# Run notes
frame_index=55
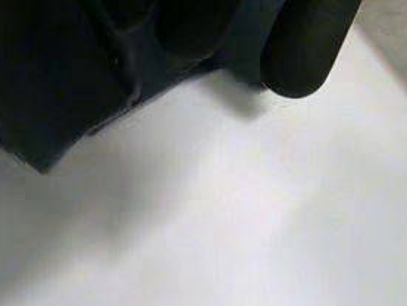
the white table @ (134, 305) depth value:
166 mm
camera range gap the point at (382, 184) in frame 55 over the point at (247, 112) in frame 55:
80 mm
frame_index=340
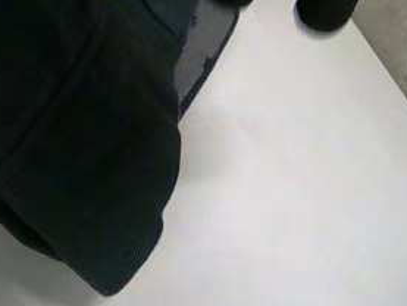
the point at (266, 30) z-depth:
376 mm
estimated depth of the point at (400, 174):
408 mm
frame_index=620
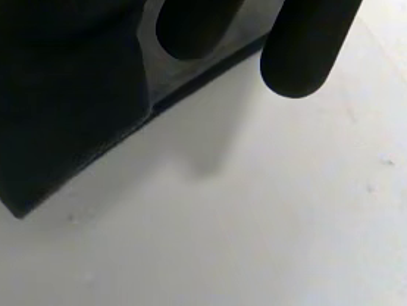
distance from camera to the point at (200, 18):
126 mm
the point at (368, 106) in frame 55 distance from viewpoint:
442 mm
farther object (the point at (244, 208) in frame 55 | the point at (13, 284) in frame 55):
the point at (244, 208) in frame 55
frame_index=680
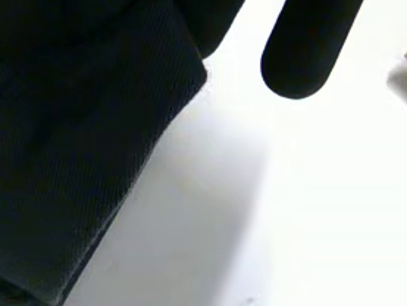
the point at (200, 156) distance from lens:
231 mm
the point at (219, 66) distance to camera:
273 mm
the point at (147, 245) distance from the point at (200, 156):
48 mm
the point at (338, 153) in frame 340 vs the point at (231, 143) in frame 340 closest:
the point at (231, 143) in frame 340
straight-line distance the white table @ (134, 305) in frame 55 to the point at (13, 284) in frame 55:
37 mm
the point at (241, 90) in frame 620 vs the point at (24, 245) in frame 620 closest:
the point at (24, 245) in frame 620
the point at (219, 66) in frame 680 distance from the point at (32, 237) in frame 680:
167 mm
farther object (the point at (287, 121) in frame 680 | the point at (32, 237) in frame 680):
the point at (287, 121) in frame 680
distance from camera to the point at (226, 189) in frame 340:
230 mm
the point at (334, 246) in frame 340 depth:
268 mm
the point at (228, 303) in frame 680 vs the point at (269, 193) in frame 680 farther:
the point at (269, 193) in frame 680
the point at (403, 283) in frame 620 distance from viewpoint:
182 mm
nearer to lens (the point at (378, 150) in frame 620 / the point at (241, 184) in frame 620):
the point at (241, 184) in frame 620
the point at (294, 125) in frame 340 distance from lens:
314 mm
